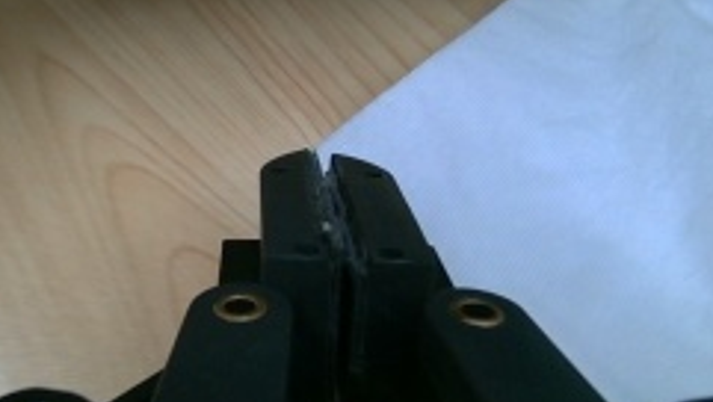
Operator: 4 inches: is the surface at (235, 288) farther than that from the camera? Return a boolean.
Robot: False
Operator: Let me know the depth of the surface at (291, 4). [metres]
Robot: Its depth is about 0.194 metres.
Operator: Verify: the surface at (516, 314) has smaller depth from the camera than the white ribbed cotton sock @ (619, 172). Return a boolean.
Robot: True
